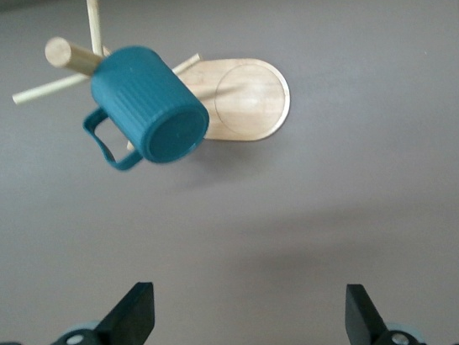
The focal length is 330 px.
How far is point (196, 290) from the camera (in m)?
0.58
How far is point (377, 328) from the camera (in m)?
0.11
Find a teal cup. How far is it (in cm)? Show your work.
Pixel: (139, 93)
Edge pixels: (96, 69), (178, 158)
Apparent span = sqrt((178 - 96)**2 + (158 - 69)**2) = 121 px
Actual span ~ 11.7 cm
Distance = focal length * actual span / apparent span = 330 * 11.7 / 121 = 31.9 cm
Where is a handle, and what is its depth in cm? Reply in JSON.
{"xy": [99, 114], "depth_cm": 33.9}
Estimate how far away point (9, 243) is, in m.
0.61
